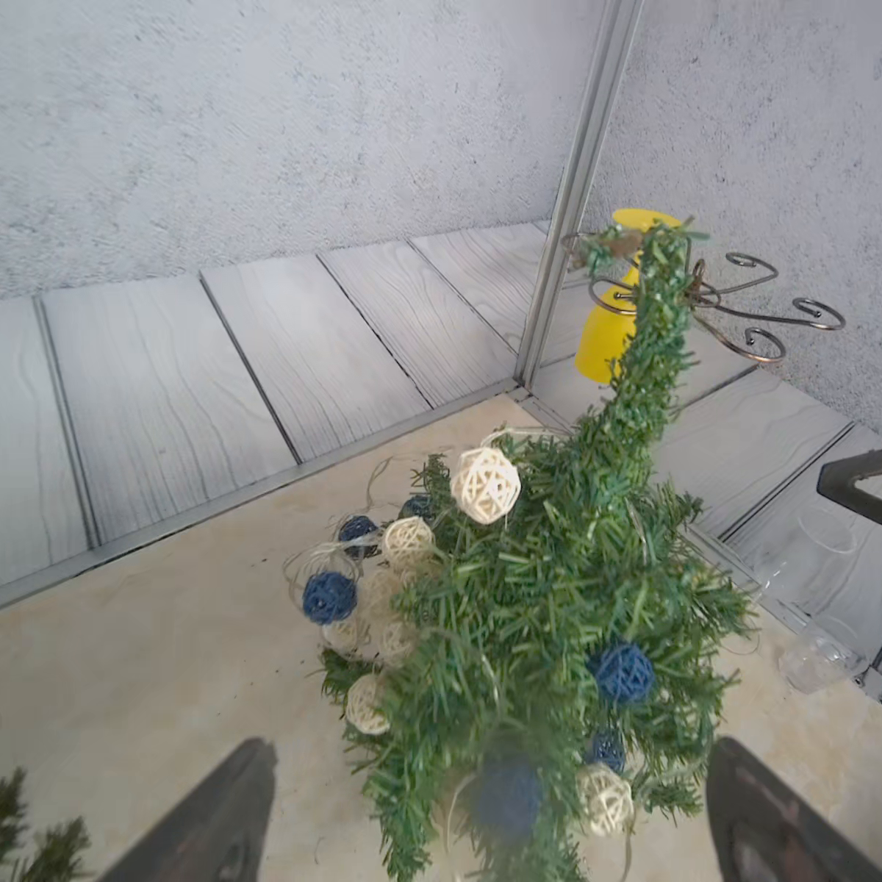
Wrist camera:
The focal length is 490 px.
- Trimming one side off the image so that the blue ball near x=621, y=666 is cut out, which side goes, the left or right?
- Right
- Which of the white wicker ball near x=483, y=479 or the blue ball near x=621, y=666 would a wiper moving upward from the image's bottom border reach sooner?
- The blue ball
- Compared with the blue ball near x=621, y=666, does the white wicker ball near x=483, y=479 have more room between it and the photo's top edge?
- No
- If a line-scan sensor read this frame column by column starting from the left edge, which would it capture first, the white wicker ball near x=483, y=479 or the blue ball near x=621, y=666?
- The white wicker ball
